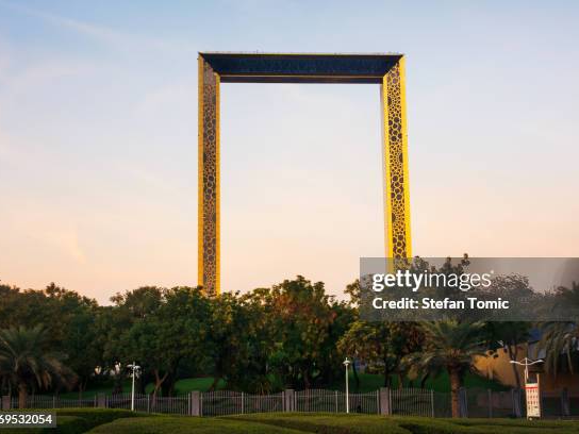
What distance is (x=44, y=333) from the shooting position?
5415 cm

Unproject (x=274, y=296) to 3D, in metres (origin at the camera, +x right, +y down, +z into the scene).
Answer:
(-1.13, 5.83, 59.40)

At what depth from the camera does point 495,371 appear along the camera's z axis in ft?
222

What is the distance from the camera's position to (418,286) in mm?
53288

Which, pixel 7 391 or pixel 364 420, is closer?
pixel 364 420

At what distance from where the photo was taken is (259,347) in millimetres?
57944

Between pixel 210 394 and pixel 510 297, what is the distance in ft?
70.6

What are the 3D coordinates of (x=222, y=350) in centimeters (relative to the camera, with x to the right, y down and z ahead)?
(-474, 952, 5757)

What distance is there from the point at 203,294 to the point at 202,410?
37.1 ft

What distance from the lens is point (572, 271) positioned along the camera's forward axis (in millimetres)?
49409

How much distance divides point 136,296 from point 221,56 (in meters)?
19.9

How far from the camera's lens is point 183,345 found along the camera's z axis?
5511 centimetres

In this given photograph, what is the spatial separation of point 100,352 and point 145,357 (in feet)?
27.9

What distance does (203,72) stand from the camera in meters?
63.0

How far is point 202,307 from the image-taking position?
5688cm

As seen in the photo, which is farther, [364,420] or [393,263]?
[393,263]

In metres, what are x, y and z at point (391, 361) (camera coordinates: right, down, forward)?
(6.95, 9.86, 55.06)

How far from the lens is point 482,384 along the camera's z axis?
63629 mm

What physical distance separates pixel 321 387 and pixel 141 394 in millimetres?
13255

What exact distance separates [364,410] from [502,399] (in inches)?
360
